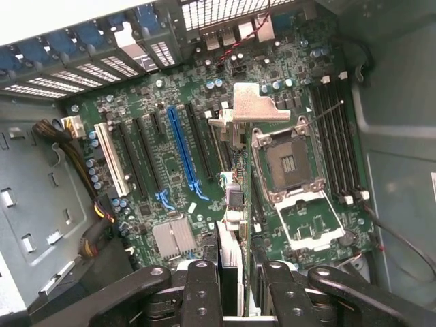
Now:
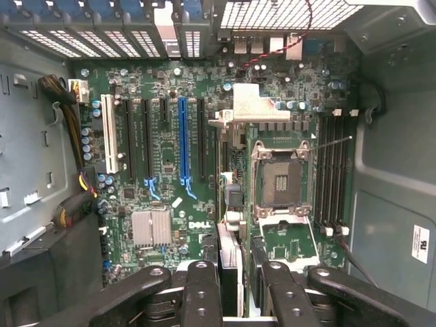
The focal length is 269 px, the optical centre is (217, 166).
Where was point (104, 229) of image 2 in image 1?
[131, 249]
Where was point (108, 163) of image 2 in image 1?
[118, 187]
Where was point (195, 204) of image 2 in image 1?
[210, 204]
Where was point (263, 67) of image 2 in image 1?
[240, 55]
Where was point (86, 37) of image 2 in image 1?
[62, 76]
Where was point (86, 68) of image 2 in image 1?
[75, 104]
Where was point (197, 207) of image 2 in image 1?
[213, 207]
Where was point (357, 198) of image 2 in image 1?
[370, 159]
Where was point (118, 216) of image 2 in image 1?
[140, 234]
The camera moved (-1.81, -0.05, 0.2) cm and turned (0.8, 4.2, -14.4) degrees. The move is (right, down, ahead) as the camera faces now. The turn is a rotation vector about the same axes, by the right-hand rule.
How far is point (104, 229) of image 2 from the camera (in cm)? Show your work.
In image 1: (131, 249)
Lens distortion: small
With the camera's turn undone = (131, 249) rotated by (-0.8, -4.2, 14.4) degrees = (89, 228)
Disparity in x = 89 - 104 = -15 px
Pixels from centre = 89 - 217 = -128 px
Depth = (focal length · move right - pixels from centre · move ahead) / disparity = (269 · (-1.81) - (-128) · 0.2) / (-15) = (-486.89 - (-25.6)) / (-15) = -461.29 / (-15) = 30.8 cm
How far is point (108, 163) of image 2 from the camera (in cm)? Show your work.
In image 1: (118, 187)
Lens distortion: small
With the camera's turn undone = (118, 187) rotated by (-0.8, -4.2, 14.4) degrees = (92, 163)
Disparity in x = 92 - 108 = -16 px
Pixels from centre = 92 - 217 = -125 px
Depth = (focal length · move right - pixels from centre · move ahead) / disparity = (269 · (-1.81) - (-125) · 0.2) / (-16) = (-486.89 - (-25)) / (-16) = -461.89 / (-16) = 28.9 cm
